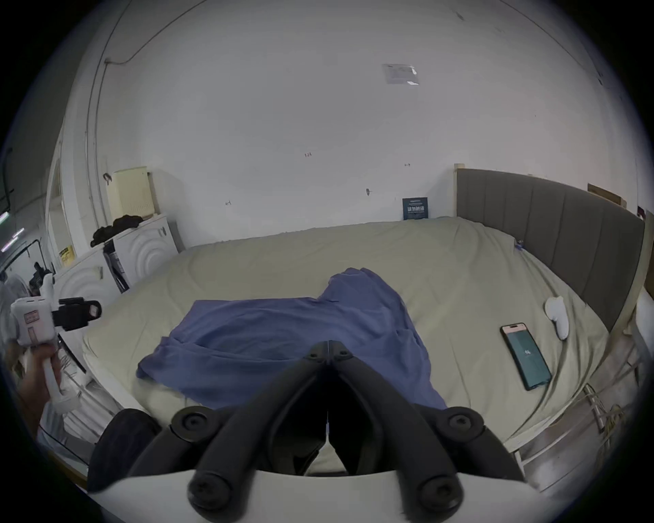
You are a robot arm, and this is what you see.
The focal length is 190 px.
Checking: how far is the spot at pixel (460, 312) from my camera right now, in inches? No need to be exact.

15 in or so.

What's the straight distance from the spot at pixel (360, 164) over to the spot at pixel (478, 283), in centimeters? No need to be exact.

Looks like 95 cm.

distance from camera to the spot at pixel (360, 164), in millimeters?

Estimated at 1081 mm.

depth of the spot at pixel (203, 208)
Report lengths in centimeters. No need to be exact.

Around 129 cm.

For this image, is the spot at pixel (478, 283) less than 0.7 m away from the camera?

Yes

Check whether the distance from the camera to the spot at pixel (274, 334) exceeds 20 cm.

Yes

